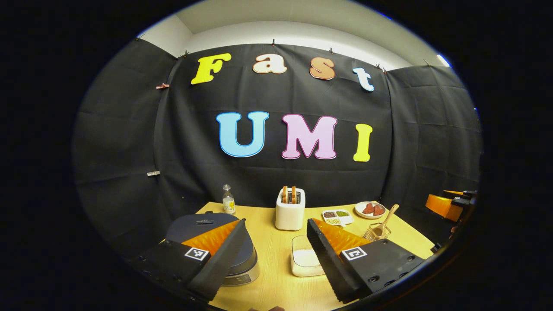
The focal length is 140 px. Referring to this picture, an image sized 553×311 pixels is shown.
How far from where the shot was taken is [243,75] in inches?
30.53

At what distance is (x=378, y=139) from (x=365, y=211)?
25.52 inches

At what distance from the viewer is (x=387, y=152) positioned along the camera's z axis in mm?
891

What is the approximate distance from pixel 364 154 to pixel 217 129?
3.442 feet

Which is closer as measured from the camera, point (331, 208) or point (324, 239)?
point (324, 239)

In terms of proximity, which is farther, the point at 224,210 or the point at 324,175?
the point at 324,175

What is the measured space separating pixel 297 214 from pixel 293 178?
358mm

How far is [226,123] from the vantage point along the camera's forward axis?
2.628 feet

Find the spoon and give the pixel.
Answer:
(387, 217)

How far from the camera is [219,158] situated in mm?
816

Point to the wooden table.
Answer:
[277,285]

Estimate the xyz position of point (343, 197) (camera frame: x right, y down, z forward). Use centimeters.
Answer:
(48.3, 32.5, 88.9)

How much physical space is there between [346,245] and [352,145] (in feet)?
3.083

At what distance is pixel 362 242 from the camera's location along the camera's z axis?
72mm

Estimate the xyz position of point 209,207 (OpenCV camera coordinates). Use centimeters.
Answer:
(-41.5, 34.1, 72.1)

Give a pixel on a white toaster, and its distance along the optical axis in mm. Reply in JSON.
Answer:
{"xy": [290, 212], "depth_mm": 518}

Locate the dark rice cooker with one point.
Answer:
[203, 224]

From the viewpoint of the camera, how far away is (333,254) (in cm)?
6.6

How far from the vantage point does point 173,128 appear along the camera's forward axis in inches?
30.23

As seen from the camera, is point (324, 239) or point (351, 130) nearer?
point (324, 239)

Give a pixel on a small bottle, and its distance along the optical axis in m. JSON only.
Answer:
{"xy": [228, 201], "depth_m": 0.643}

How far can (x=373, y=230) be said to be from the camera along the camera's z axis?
0.350 metres
